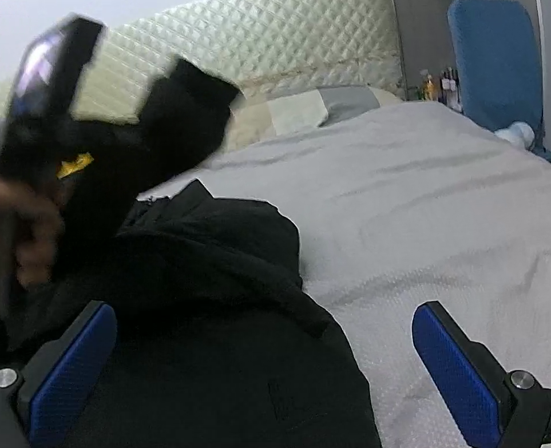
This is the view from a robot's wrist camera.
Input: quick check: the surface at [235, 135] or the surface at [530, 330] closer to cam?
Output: The surface at [530, 330].
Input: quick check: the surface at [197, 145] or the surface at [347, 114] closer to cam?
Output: The surface at [197, 145].
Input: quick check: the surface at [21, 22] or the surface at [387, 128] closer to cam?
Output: The surface at [387, 128].
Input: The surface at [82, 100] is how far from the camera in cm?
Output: 116.0 cm.
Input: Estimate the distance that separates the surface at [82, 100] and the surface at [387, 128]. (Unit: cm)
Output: 111.3 cm.
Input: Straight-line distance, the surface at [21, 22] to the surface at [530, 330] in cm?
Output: 182.3 cm.
